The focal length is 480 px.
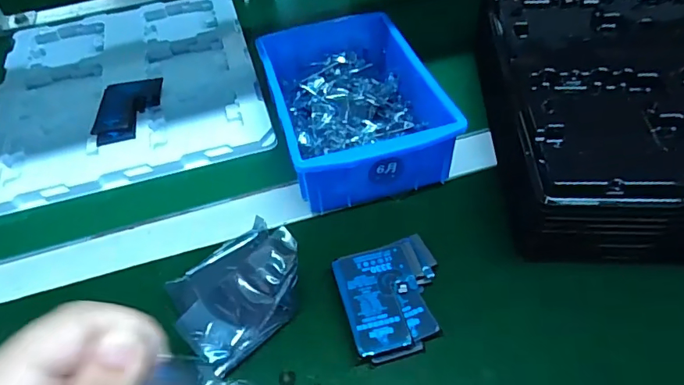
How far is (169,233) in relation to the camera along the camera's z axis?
0.399 meters

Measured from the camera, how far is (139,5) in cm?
66.9

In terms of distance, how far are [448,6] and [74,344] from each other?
1.975 feet

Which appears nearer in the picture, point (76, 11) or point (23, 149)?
point (23, 149)

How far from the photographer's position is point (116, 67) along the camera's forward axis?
21.77 inches

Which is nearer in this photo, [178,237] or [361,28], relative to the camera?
[178,237]

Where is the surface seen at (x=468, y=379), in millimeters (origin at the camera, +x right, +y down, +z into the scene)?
(78, 116, 298)

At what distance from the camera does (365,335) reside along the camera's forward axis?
0.307 m

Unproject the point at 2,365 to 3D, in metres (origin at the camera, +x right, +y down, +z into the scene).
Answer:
(-0.102, 0.052, 0.141)

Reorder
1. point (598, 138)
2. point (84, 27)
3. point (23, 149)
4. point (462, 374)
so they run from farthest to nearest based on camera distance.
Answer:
point (84, 27) → point (23, 149) → point (598, 138) → point (462, 374)

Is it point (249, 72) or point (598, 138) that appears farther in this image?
point (249, 72)

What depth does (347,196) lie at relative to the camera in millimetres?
387

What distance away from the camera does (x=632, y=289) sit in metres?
0.331

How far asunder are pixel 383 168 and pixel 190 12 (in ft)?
1.346

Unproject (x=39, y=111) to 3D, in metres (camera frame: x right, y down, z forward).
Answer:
(-0.329, -0.088, 0.518)

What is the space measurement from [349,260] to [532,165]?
0.460ft

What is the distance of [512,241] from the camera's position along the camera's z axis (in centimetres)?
36.2

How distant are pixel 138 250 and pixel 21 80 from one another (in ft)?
1.015

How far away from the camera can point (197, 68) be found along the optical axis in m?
0.544

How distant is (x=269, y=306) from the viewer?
31.6cm

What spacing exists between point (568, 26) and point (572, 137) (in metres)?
0.138

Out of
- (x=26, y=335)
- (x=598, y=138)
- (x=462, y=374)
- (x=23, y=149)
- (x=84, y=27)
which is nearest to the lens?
(x=26, y=335)

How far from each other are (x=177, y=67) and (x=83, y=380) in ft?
1.511
